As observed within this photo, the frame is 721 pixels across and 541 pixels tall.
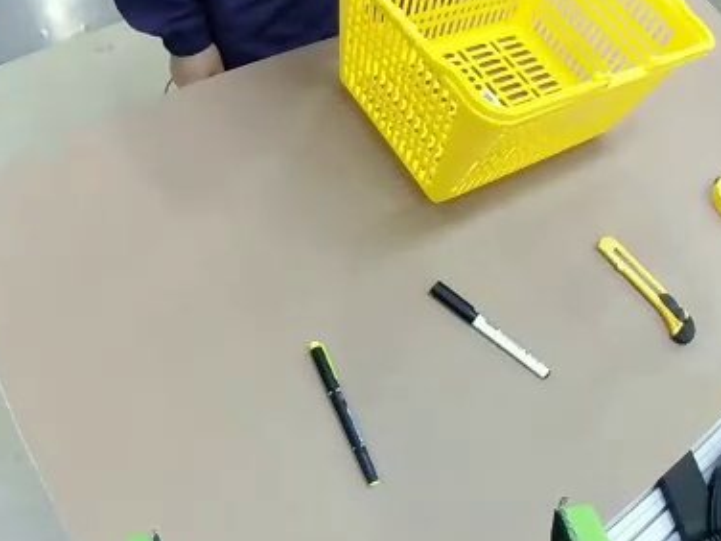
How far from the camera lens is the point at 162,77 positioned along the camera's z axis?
183.9 centimetres

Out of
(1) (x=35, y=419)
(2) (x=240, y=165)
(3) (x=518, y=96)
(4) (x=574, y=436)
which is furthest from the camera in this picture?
(3) (x=518, y=96)

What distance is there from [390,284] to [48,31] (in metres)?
1.70

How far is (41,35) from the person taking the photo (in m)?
1.84

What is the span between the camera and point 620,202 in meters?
0.76

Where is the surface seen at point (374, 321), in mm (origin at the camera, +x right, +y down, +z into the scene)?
(13, 46, 627)

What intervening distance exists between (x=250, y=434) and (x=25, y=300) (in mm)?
233

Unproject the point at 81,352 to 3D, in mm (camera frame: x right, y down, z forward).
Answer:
(-237, 67, 556)

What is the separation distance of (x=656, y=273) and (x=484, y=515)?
1.133ft

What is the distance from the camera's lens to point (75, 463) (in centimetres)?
51.1

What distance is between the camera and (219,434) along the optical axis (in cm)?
54.9

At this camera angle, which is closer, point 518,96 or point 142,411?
point 142,411

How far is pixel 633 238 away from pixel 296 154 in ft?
1.26

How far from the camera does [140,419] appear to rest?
0.54m

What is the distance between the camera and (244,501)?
1.731 ft

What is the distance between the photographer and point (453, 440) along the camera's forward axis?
0.59 meters

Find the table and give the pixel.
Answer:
(144, 355)

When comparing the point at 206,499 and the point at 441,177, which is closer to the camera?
the point at 206,499
